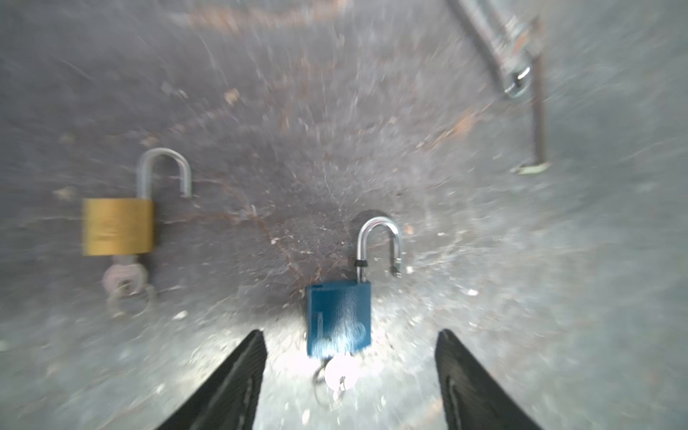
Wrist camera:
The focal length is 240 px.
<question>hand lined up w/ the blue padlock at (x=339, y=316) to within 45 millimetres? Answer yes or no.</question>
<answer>Yes</answer>
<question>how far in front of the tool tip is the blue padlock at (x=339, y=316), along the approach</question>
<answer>33 millimetres</answer>
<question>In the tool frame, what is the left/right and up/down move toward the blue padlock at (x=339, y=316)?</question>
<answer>4 millimetres left and 23 millimetres down</answer>
